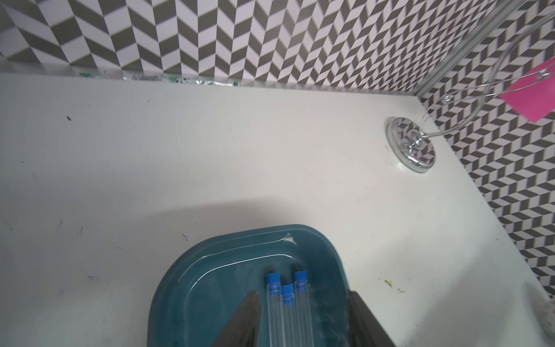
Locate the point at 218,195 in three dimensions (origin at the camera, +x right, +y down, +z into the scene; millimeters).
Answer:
(-97, 14, 253)

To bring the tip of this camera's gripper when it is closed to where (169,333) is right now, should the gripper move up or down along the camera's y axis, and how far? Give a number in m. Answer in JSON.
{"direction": "down", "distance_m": 0.062}

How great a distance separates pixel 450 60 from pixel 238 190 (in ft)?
2.429

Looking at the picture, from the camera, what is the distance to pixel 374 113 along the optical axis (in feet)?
1.627

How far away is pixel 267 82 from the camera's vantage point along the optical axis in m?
0.389

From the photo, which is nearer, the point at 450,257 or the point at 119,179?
the point at 119,179

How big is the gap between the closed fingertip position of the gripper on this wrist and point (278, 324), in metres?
0.157

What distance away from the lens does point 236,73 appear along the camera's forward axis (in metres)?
0.348

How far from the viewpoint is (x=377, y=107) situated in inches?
20.23

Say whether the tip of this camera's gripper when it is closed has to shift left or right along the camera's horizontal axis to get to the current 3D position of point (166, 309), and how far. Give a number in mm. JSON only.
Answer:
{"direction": "left", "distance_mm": 103}

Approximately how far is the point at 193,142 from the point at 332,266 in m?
0.237

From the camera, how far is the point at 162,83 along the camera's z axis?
298mm

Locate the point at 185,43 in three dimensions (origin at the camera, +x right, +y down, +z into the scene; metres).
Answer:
(-0.156, -0.192, 0.281)

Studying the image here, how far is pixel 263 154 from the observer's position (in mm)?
310

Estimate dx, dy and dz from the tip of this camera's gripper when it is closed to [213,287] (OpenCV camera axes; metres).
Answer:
(-0.085, 0.052, 0.112)

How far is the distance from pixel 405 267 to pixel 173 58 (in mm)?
478

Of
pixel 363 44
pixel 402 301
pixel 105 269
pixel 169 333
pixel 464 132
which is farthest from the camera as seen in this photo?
pixel 464 132

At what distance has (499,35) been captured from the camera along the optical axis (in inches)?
20.60

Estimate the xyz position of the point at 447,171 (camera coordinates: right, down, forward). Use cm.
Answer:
(41.9, -3.6, 52.8)

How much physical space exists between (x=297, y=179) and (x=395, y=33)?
1.286 feet

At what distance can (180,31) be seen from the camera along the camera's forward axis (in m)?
0.268

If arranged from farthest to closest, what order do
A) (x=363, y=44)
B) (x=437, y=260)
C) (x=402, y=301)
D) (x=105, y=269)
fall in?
(x=363, y=44)
(x=437, y=260)
(x=402, y=301)
(x=105, y=269)

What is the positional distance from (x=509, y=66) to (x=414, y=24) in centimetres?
31.2

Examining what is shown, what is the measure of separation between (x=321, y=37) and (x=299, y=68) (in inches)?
2.50

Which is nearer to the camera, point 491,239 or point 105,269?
point 105,269

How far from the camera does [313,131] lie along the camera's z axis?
0.378 m

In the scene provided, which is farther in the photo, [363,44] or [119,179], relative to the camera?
[363,44]
